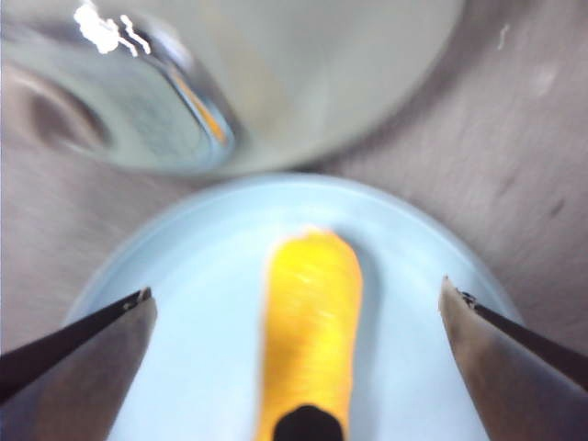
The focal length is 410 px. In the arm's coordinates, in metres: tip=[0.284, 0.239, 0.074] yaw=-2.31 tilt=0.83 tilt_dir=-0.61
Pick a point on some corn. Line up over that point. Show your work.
Corn: at (311, 322)
Where the gripper would land: (312, 323)
Error right in the image: about 0.000 m
Error up in the image: about 0.000 m
Image right, in the arm's axes = (cos(yaw), sin(yaw)) = (cos(-2.31), sin(-2.31)) = (-0.674, -0.739)
Image up, in the arm's axes = (-sin(yaw), cos(yaw)) = (0.739, -0.674)
Move = error right * image right + error up * image up = 0.000 * (-0.674, -0.739) + 0.000 * (0.739, -0.674) = (0.000, 0.000) m
Goal = tip + move = (0.284, 0.239) + (0.000, 0.000) = (0.284, 0.239) m
Distance to move = sqrt(0.000^2 + 0.000^2) = 0.000 m
Already lined up (within 0.02 m)? 0.000 < 0.02, so yes
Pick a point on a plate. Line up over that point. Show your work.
Plate: at (194, 277)
Where the gripper would land: (312, 323)
Error right in the image: about -0.063 m
Error up in the image: about 0.029 m
Image right, in the arm's axes = (cos(yaw), sin(yaw)) = (cos(-2.31), sin(-2.31)) = (-0.674, -0.739)
Image up, in the arm's axes = (-sin(yaw), cos(yaw)) = (0.739, -0.674)
Move = error right * image right + error up * image up = -0.063 * (-0.674, -0.739) + 0.029 * (0.739, -0.674) = (0.064, 0.027) m
Goal = tip + move = (0.284, 0.239) + (0.064, 0.027) = (0.348, 0.266) m
Distance to move = sqrt(0.064^2 + 0.027^2) = 0.069 m
Already lined up (within 0.02 m)? 0.069 >= 0.02, so no
